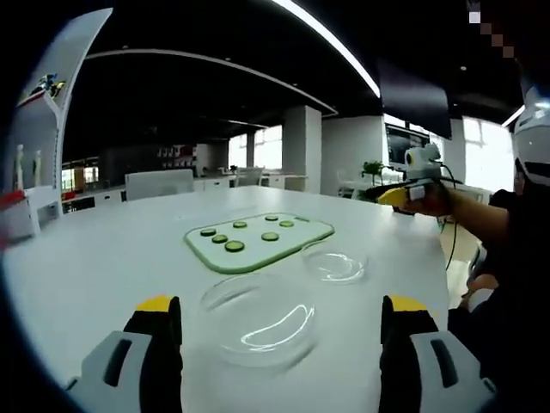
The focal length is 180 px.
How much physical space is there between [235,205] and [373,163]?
2.70 m

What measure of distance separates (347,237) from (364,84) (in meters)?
4.09

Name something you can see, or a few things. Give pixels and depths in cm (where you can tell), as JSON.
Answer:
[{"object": "round white table", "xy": [103, 258]}, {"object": "pale green cutting board", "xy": [296, 239], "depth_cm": 32.9}]

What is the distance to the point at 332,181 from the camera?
16.705ft

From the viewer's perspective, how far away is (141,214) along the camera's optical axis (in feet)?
1.59

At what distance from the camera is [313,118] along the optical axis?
4288mm

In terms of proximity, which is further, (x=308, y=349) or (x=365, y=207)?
(x=365, y=207)

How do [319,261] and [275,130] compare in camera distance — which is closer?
[319,261]

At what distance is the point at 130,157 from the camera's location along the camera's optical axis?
12.492 feet

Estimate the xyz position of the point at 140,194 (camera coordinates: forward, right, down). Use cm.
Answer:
(85.0, -84.5, -9.7)

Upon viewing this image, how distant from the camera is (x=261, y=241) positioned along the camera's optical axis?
0.32 m

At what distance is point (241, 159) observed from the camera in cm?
587.2

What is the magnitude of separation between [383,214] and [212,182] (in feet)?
7.89

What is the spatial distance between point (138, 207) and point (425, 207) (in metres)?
0.95

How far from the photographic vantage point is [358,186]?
213.6cm

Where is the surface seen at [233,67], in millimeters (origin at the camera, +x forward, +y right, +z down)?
(2268, -799, -2378)

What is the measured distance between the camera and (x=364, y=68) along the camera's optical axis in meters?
1.95

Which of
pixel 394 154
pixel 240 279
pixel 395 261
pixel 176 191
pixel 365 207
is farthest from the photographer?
pixel 176 191
